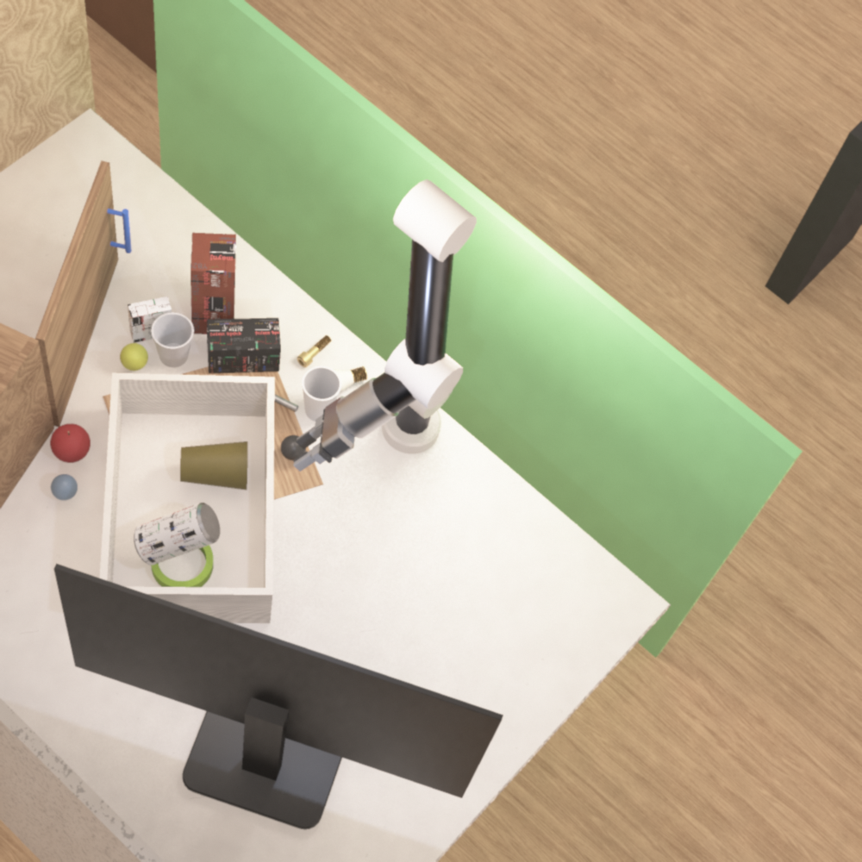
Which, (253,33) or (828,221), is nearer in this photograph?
(253,33)

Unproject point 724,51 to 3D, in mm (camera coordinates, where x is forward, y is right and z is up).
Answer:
(4066, 730, 944)

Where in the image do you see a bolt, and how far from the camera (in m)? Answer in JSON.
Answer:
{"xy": [313, 352], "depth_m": 2.809}

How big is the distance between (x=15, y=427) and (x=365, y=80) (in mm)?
1666

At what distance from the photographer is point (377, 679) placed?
6.686 feet

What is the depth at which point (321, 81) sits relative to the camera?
2.755m

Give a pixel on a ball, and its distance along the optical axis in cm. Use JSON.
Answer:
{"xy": [64, 487], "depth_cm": 261.5}

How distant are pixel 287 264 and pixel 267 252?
59 millimetres

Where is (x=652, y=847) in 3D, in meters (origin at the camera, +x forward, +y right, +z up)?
(3.112, 0.422, -0.793)

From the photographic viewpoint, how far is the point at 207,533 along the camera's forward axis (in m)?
2.510

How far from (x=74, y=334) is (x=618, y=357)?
0.886 m

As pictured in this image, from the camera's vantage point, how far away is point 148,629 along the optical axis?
7.017ft

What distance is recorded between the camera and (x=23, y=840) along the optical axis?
2946 millimetres

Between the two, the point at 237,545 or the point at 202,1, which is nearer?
the point at 237,545

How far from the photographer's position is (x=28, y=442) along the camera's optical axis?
261.3 centimetres

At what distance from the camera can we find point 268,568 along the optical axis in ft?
8.217

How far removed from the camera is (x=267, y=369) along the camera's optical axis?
2792 mm

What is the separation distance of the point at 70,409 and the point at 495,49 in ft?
5.635

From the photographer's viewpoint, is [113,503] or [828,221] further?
[828,221]
